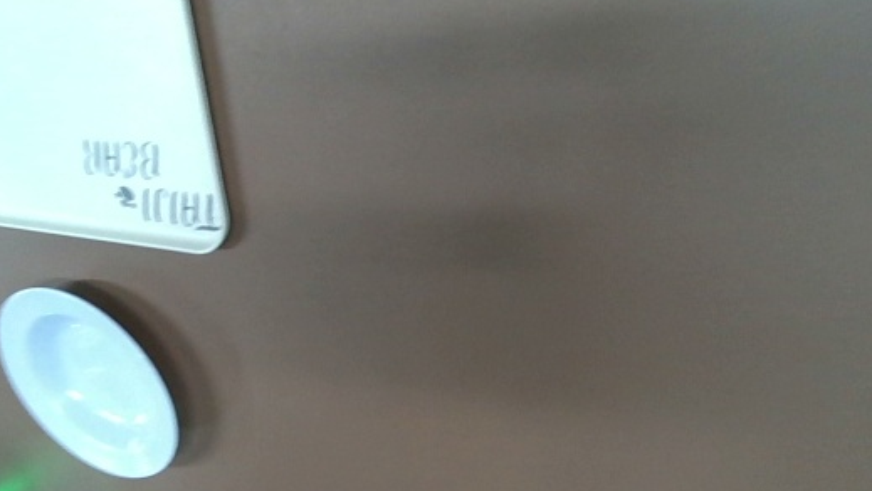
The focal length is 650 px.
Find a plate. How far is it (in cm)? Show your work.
Location: (86, 382)
Opposite edges: (6, 301), (167, 463)
Span in pixels = sqrt((167 - 6)^2 + (463 - 301)^2) = 228 px
Physical span: about 21.9 cm
Distance from the camera = focal length * physical span / span in pixels = 650 * 21.9 / 228 = 62.4 cm
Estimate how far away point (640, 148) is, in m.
0.37
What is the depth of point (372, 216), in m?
0.46
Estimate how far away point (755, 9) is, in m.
0.32
